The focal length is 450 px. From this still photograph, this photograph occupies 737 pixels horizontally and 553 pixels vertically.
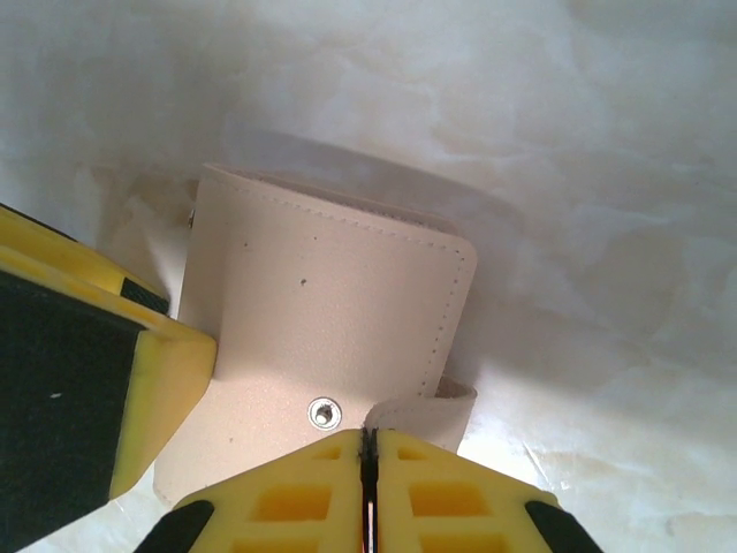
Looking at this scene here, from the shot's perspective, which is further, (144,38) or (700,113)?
(144,38)

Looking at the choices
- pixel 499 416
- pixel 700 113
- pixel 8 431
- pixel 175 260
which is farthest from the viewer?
pixel 175 260

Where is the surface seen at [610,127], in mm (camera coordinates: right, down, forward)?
(57, -36, 105)

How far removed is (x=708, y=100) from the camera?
3.90 inches

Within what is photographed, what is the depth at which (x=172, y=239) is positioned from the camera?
0.143m

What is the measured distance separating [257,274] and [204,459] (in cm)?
5.8

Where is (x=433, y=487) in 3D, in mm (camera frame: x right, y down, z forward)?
(10, 32, 70)

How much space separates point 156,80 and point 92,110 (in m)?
0.026

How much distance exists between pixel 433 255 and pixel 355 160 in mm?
38

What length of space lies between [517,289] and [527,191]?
0.082 ft

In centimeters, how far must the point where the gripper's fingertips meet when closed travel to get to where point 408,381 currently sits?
2.0

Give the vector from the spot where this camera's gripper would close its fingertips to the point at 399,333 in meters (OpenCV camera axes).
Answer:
(0.006, -0.023, 0.012)

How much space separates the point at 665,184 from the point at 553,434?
0.224 ft

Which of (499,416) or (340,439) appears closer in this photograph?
(340,439)

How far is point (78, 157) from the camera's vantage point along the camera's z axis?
14.7 centimetres

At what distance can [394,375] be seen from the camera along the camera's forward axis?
4.23 inches

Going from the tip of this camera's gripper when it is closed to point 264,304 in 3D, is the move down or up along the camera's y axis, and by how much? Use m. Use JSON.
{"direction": "up", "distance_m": 0.030}

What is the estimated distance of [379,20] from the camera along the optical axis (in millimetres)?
115

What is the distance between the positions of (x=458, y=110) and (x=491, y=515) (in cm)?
9.2

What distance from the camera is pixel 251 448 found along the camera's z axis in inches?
4.74

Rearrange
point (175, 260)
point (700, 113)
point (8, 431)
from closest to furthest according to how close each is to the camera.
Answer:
1. point (8, 431)
2. point (700, 113)
3. point (175, 260)

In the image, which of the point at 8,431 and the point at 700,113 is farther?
the point at 700,113

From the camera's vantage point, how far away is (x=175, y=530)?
0.057 m

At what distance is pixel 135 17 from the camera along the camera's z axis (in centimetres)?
13.4

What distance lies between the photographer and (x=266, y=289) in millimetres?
111

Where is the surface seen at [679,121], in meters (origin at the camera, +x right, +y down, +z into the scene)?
(0.070, -0.036, 0.101)

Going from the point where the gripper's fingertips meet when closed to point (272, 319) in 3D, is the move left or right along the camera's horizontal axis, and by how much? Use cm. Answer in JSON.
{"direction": "left", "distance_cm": 2.4}
